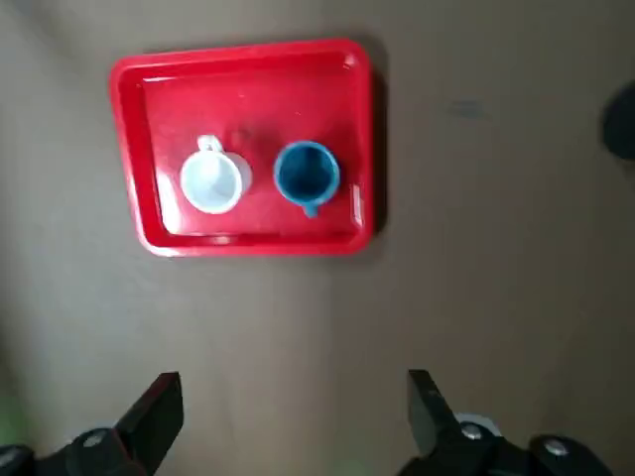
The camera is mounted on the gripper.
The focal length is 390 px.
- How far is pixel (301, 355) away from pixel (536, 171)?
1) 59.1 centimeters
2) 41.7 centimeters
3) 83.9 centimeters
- 2
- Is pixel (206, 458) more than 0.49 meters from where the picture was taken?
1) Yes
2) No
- 1
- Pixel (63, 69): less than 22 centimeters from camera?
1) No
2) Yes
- 1
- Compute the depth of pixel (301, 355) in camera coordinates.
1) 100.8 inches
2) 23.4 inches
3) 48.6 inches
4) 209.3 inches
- 2
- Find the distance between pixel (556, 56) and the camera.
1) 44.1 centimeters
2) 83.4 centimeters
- 1
